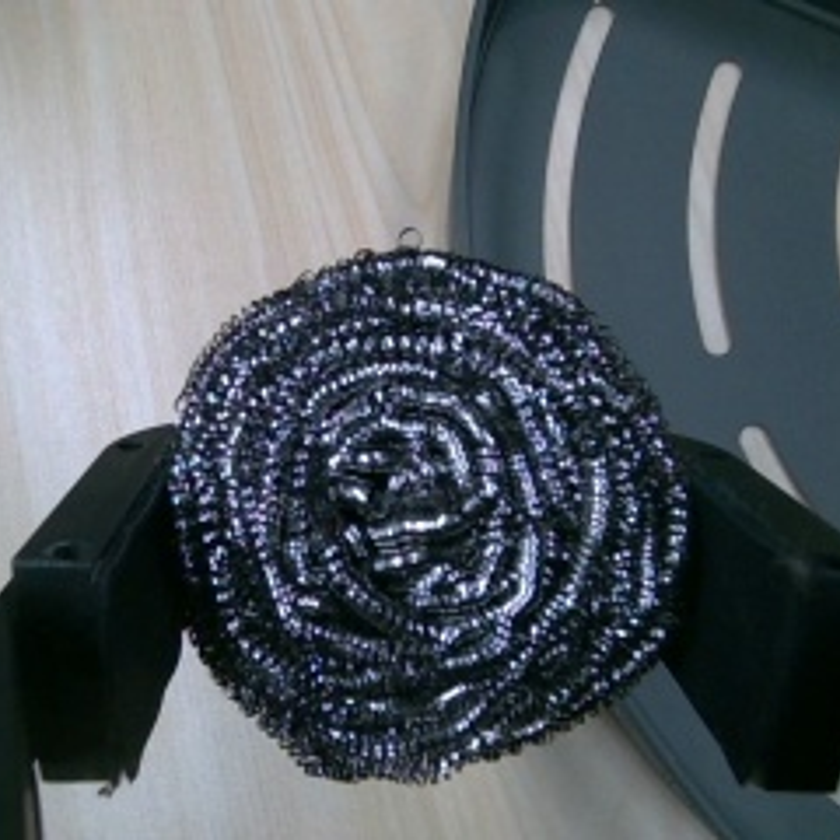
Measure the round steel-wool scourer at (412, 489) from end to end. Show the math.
Actual size: about 5.3 cm
Edges: (329, 267), (510, 749)
Size in pixels = sqrt((510 - 329)^2 + (749 - 267)^2) = 515 px
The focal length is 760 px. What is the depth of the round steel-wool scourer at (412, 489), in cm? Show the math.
Distance from the camera = focal length * actual size / size in pixels = 760 * 5.3 / 515 = 7.8 cm
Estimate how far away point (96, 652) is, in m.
0.07
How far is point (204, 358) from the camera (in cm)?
8.2
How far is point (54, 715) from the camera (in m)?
0.07
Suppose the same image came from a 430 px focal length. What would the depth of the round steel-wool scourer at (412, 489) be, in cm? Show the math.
Distance from the camera = focal length * actual size / size in pixels = 430 * 5.3 / 515 = 4.4 cm
